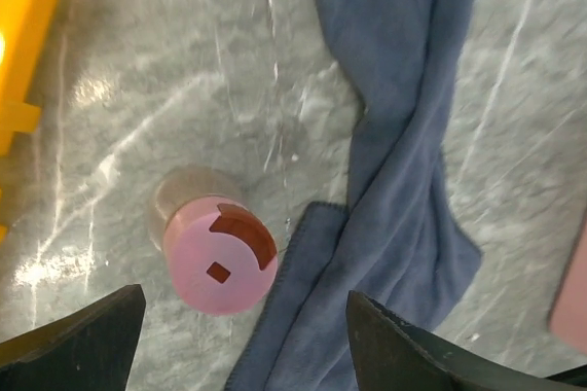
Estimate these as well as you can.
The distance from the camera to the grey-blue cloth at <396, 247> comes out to 292 millimeters.
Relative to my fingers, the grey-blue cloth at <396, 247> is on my right.
